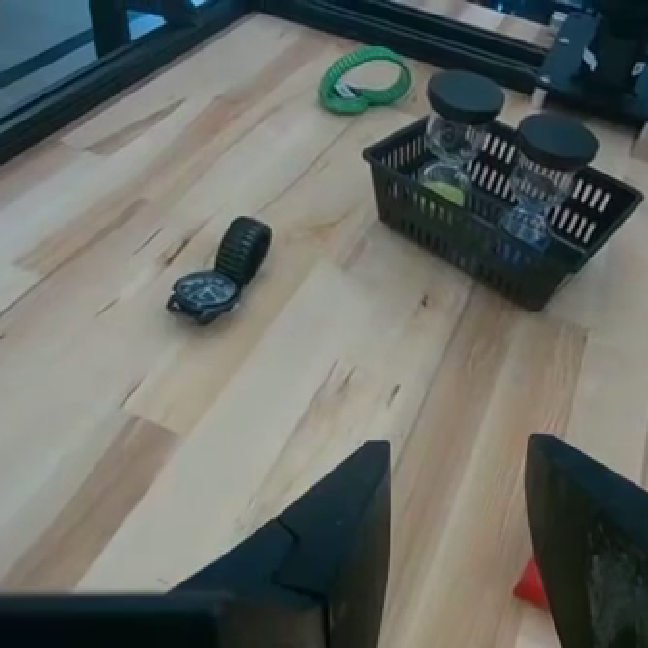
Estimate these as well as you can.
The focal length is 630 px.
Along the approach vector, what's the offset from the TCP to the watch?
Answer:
~9.6 inches
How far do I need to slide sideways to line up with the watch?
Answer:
4.8 inches left
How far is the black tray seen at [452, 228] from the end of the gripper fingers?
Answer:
~11.8 inches
